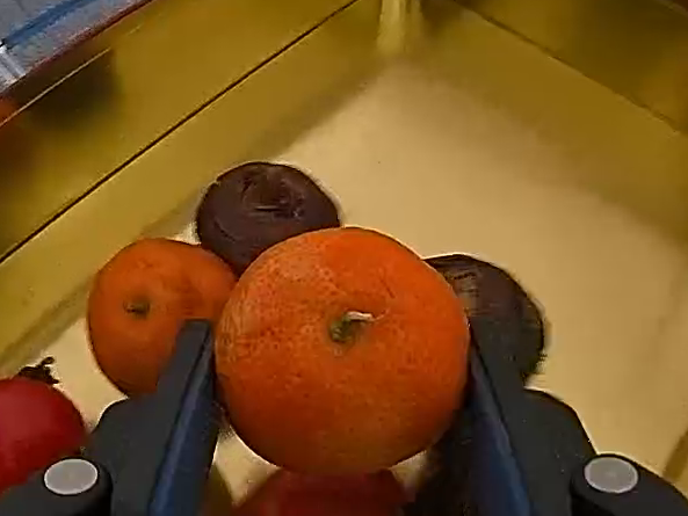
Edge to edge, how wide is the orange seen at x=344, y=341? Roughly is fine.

Approx. 0.04 m

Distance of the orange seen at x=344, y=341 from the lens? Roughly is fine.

Approx. 0.10 m

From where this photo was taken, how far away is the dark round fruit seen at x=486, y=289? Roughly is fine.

Approx. 0.15 m

